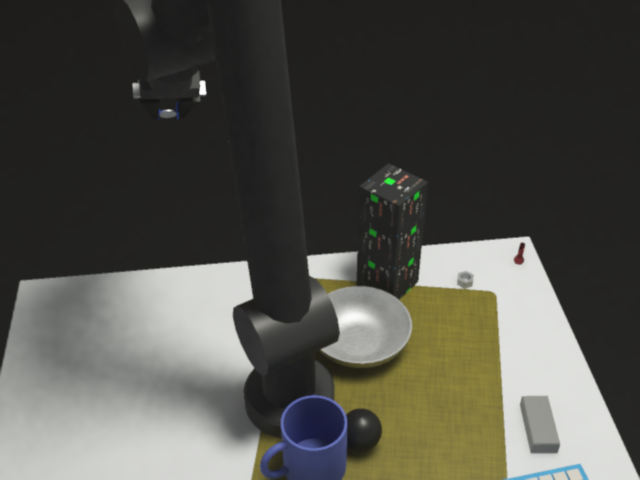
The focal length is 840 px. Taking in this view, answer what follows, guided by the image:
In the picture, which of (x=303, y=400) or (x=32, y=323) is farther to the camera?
(x=32, y=323)

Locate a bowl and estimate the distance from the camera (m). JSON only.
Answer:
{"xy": [368, 327], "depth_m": 1.300}

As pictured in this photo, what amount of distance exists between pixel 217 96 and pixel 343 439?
2266 millimetres

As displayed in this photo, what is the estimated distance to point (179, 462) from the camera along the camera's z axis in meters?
1.13

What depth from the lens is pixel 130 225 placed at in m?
2.59

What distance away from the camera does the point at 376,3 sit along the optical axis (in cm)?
368.8

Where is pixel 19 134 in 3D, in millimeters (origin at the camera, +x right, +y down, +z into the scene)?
(-1056, -371, 2965)

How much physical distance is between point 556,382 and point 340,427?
0.34 metres

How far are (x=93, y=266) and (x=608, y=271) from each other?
1489 millimetres

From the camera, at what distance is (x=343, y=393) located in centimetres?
121.0

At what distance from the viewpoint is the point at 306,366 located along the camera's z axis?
110.7cm

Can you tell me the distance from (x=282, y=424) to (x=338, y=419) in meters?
0.08

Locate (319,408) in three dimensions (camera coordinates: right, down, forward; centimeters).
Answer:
(-0.1, 22.0, 110.3)

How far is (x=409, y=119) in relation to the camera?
3.01 metres

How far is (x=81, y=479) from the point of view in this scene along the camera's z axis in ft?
3.64

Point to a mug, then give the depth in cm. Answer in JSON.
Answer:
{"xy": [311, 431], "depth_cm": 113.8}

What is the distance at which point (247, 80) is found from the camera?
2.796 ft

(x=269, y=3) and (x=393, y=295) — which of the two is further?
(x=393, y=295)

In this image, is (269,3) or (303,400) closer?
(269,3)
